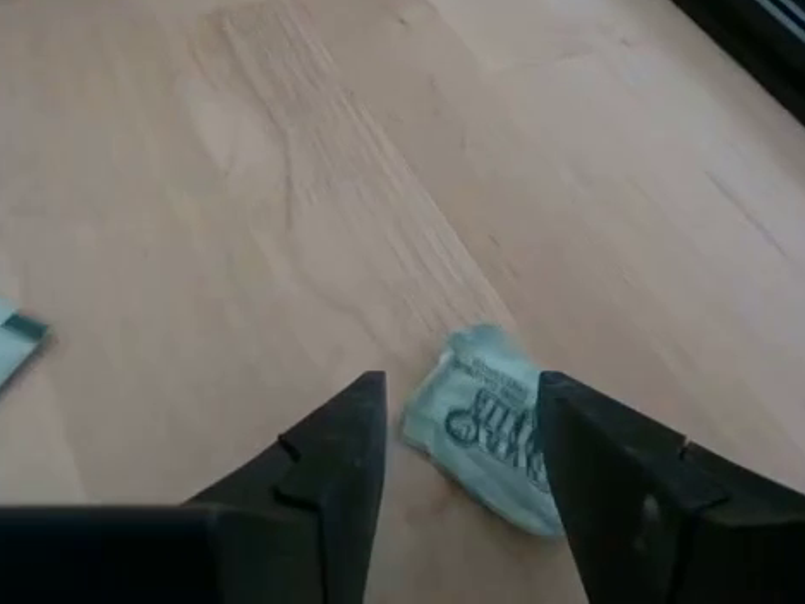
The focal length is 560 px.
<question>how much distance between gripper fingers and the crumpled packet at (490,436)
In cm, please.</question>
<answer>1.2 cm in a straight line.</answer>
